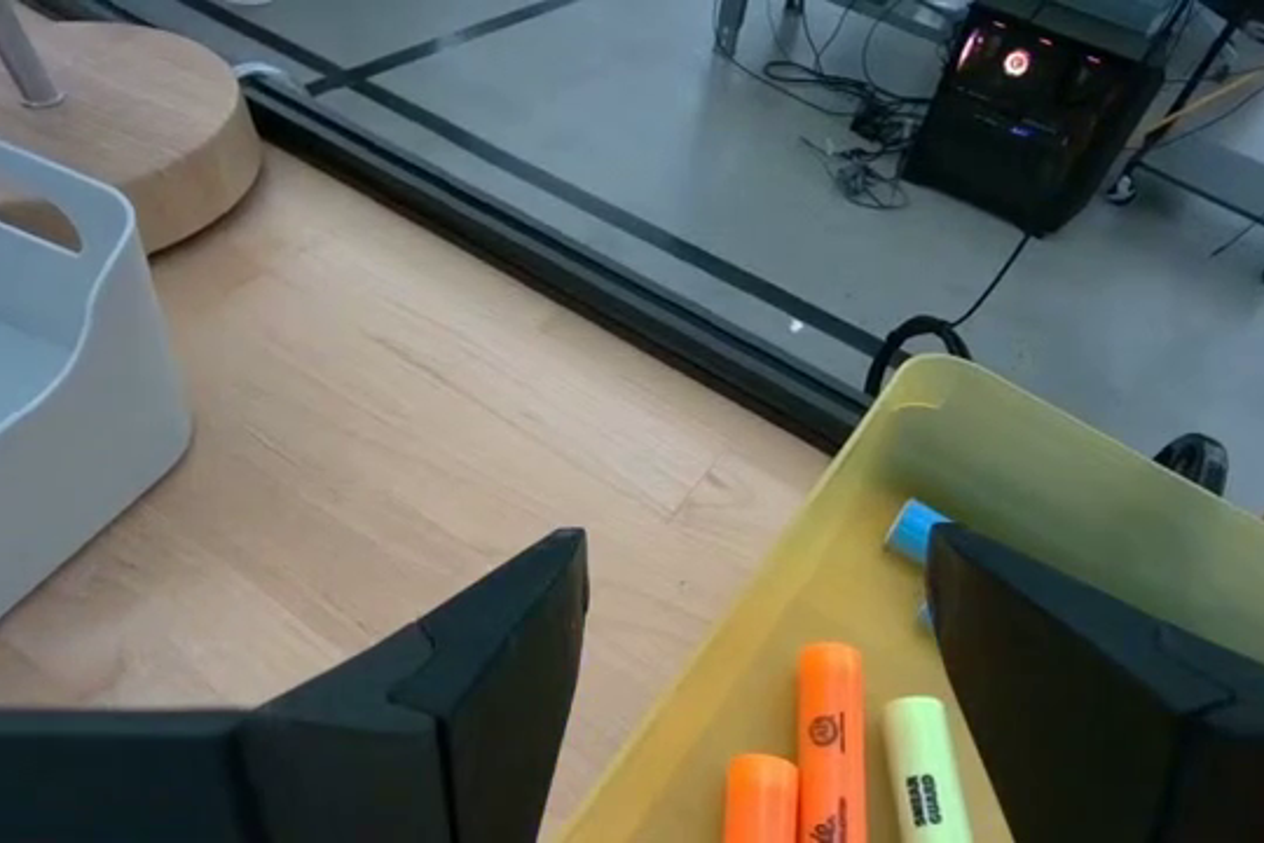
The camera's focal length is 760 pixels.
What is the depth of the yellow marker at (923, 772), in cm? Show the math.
True size ≈ 1.6 cm
Endpoints: (891, 778), (953, 767)
Size in the image = √((953 - 891)² + (778 - 767)²) = 63 px
Depth = focal length × true size / size in the image = 760 × 1.6 / 63 = 19.3 cm
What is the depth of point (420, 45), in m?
2.246
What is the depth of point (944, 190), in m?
2.172
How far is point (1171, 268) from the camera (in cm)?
210.1
